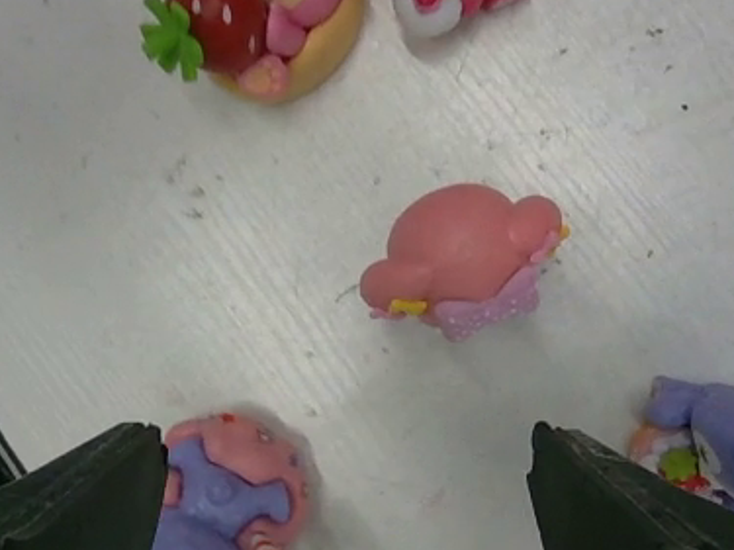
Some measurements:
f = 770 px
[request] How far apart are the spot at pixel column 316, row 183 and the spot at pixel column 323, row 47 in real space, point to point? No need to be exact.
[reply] 4 cm
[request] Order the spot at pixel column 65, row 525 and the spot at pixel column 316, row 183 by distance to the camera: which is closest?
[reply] the spot at pixel column 65, row 525
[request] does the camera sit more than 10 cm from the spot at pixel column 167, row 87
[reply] yes
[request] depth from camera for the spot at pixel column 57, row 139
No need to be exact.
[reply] 28 cm
